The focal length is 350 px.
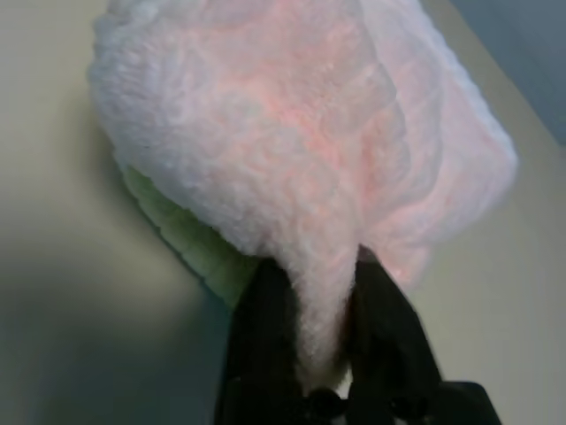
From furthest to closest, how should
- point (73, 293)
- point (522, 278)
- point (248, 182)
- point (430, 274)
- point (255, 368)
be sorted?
point (522, 278) > point (430, 274) > point (73, 293) > point (248, 182) > point (255, 368)

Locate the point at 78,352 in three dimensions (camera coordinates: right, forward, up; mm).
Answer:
(-77, 131, -52)

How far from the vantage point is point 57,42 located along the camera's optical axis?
14.4 centimetres

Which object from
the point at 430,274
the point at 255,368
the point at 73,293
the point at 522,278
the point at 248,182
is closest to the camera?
the point at 255,368

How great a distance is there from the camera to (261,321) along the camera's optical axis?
76 millimetres

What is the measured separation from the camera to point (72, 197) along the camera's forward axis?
0.485 ft

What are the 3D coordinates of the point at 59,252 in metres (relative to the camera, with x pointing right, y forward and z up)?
(-0.090, 0.139, -0.015)

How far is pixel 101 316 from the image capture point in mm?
140

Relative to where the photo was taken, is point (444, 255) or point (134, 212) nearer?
point (134, 212)

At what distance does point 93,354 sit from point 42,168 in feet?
0.26

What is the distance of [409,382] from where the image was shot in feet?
0.21

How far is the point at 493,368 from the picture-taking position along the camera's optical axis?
0.29 meters

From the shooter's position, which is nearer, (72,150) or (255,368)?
(255,368)

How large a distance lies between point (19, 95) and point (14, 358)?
99 millimetres

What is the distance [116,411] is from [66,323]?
1.50 inches

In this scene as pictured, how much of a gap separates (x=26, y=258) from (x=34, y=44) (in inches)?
3.39

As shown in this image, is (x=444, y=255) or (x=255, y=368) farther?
(x=444, y=255)

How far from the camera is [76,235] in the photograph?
145 mm

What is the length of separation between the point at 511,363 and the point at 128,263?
330 millimetres

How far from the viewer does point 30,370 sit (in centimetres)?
12.1

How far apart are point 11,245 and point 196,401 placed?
9.5 centimetres

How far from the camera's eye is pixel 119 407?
131 mm

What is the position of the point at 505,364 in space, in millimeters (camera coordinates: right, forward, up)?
(193, 301, -129)
